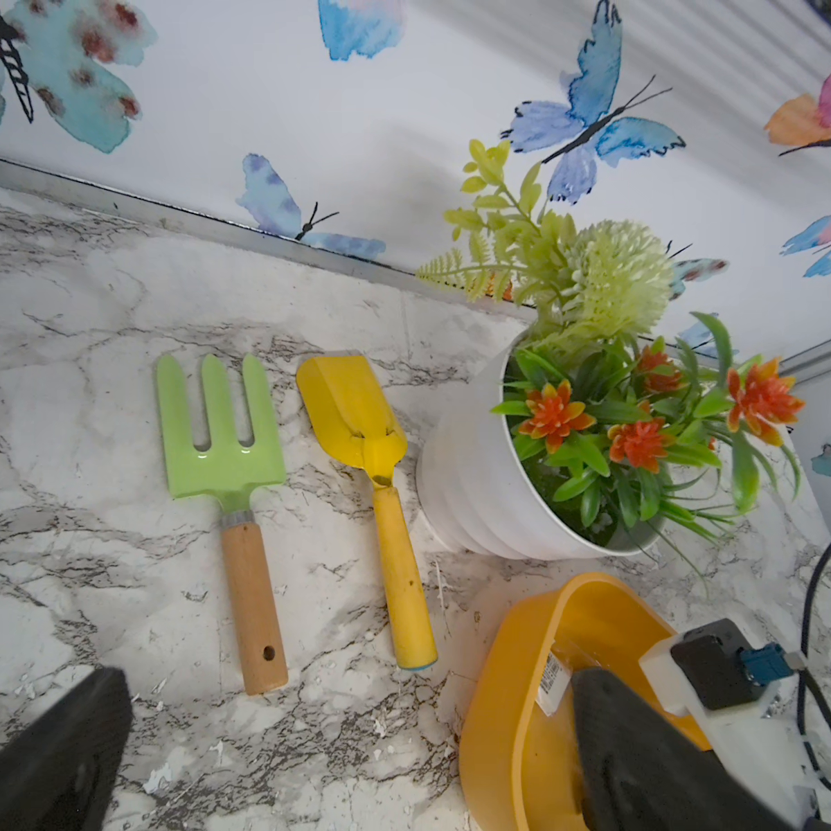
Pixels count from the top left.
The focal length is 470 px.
<question>Is it a move to the right to line the TCP up with the green garden fork at column 218, row 431? Return a boolean.</question>
<answer>False</answer>
<question>Would the gripper still be short of the green garden fork at column 218, row 431 after advancing 32 centimeters in the direction it points? Return a boolean.</question>
<answer>False</answer>
